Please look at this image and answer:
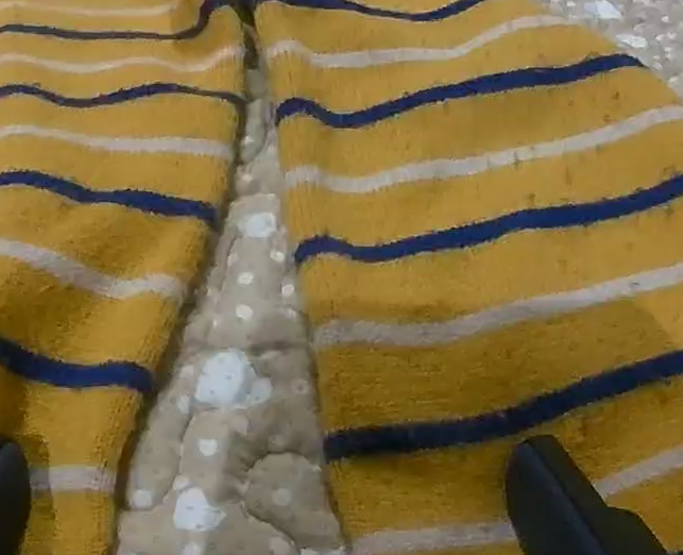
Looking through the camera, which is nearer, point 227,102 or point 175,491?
point 175,491

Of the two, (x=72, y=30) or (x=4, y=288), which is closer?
(x=4, y=288)

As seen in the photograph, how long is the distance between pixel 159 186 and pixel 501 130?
0.268ft

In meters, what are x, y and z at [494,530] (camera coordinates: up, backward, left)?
(-0.043, -0.104, -0.027)

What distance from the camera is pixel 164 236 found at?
0.14 m

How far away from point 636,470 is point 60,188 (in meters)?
0.13

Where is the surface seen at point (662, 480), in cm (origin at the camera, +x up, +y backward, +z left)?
(-3.7, -10.7, -6.0)

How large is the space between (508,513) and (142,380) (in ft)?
0.23

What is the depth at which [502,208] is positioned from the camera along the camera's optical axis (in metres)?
0.14

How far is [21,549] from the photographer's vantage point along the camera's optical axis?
0.09 meters

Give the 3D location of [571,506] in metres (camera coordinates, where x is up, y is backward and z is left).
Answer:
(-0.034, -0.089, -0.035)

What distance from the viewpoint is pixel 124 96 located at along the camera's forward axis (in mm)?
164

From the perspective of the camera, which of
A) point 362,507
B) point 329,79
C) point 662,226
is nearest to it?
point 362,507

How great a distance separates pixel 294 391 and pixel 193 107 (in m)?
0.08

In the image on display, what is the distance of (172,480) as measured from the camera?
0.352 ft

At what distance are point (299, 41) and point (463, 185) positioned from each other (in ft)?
0.20

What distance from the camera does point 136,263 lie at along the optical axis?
12.9 centimetres

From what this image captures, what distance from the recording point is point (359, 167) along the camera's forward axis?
0.14 m

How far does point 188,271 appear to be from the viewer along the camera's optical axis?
0.430ft

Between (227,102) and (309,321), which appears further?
(227,102)

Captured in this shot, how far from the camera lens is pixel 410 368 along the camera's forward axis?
117 millimetres

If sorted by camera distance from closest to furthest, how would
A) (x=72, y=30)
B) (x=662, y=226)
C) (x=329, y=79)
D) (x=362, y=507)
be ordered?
(x=362, y=507)
(x=662, y=226)
(x=329, y=79)
(x=72, y=30)

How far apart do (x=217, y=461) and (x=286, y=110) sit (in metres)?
0.08
